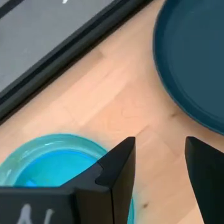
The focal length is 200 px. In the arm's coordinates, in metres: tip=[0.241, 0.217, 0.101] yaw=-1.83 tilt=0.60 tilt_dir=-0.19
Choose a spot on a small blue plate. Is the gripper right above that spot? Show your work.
Small blue plate: at (48, 165)
Spot straight below the gripper: (157, 157)
Error right in the picture ≈ -0.118 m
Error up in the picture ≈ -0.009 m
Picture right, in the arm's axes = (cos(yaw), sin(yaw)) = (cos(-1.83), sin(-1.83)) = (-0.256, -0.967)
Picture up, in the arm's axes = (-sin(yaw), cos(yaw)) = (0.967, -0.256)
Move = error right · picture right + error up · picture up = -0.118 · (-0.256, -0.967) + (-0.009) · (0.967, -0.256) = (0.022, 0.116) m
Goal = tip + move = (0.241, 0.217) + (0.022, 0.116) = (0.263, 0.333) m
Length of the move = √(0.022² + 0.116²) = 0.118 m
Lined up (within 0.02 m)? 0.118 ≥ 0.02, so no
